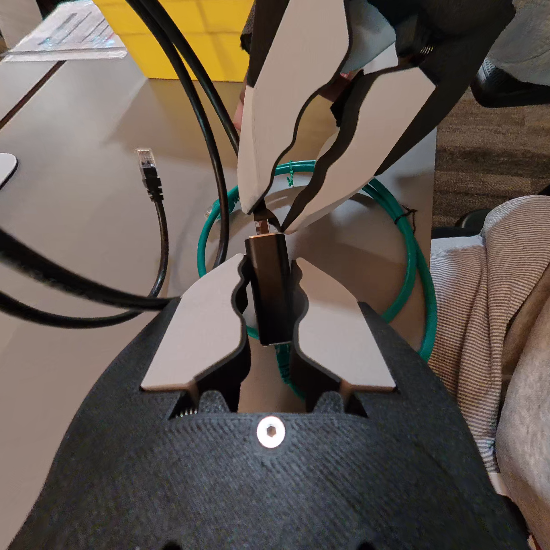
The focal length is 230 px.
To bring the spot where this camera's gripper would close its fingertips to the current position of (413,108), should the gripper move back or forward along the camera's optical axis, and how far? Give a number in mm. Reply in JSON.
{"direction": "back", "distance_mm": 41}

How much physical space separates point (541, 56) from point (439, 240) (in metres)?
0.180

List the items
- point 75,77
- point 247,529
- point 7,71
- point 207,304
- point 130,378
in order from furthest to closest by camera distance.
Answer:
point 7,71 > point 75,77 > point 207,304 > point 130,378 > point 247,529

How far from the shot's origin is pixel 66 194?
26.5 centimetres

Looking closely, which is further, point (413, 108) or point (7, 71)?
point (7, 71)

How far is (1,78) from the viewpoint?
1.360 ft

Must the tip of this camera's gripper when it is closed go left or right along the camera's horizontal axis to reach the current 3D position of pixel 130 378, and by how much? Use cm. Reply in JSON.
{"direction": "left", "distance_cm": 3.9}

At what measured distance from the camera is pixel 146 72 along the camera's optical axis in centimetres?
32.5

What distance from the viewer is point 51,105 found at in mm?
350

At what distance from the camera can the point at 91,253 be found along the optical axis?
22.6cm

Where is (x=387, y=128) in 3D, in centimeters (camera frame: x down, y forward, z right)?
(-6.7, 10.6, 5.2)

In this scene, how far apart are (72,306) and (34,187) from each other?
190 mm

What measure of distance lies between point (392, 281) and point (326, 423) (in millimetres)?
145

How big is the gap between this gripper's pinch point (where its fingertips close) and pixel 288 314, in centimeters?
4.2

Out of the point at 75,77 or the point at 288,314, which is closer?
the point at 288,314

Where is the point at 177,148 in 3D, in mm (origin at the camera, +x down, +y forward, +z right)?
(-147, 268, -113)

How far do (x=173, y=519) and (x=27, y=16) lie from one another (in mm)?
2893

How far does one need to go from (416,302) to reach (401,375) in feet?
0.385

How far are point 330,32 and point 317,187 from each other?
0.185 ft

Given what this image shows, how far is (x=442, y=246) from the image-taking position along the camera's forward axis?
0.285 m

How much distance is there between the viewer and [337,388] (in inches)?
2.54

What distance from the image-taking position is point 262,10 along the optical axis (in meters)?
0.081

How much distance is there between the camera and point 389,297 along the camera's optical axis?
167 millimetres

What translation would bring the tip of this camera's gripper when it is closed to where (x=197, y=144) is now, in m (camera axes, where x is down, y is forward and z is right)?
(-0.141, 0.121, -0.087)

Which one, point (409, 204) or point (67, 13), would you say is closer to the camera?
point (409, 204)

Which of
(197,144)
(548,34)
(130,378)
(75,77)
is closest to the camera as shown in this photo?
(130,378)

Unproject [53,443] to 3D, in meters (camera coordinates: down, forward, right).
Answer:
(0.119, 0.163, -0.156)
